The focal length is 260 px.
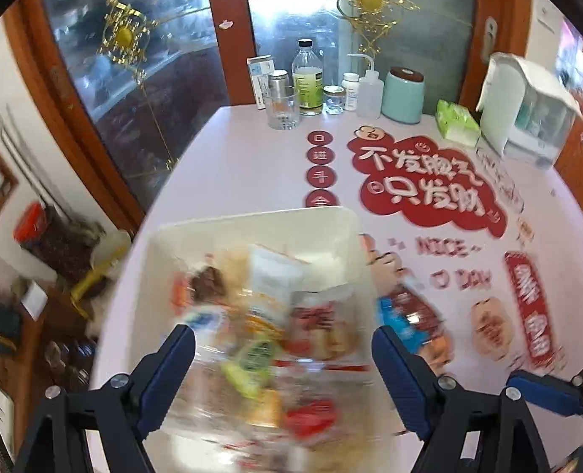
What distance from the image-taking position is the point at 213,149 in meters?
0.542

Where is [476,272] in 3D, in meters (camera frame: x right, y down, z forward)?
(0.291, 0.049, 0.328)

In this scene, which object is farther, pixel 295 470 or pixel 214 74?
pixel 214 74

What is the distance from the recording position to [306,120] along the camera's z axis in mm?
595

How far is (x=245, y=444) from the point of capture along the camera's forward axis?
19.0 centimetres

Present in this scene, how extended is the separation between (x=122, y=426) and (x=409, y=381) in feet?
0.295

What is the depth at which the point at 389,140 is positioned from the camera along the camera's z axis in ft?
1.757

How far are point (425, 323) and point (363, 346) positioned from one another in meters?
0.102

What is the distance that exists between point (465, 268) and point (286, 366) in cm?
30.5

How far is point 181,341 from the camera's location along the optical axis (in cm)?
9.1

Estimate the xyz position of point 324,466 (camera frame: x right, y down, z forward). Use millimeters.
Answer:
(36, 220, 175)

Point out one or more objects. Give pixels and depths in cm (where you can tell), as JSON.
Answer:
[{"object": "green tissue pack", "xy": [457, 124], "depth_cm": 50.6}, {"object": "bottle", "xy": [307, 80], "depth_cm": 53.1}, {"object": "white plastic bin", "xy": [240, 228], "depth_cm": 30.7}, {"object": "glass", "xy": [282, 105]}, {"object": "teal canister", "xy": [402, 95], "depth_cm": 52.8}, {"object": "white container", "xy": [527, 110]}]

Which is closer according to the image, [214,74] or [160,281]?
[160,281]

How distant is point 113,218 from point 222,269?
1.150 m

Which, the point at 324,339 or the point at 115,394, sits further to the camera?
the point at 324,339

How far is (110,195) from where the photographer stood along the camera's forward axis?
3.291ft

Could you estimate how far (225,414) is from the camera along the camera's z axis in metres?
0.197

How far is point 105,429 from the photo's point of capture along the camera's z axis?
1.61 inches
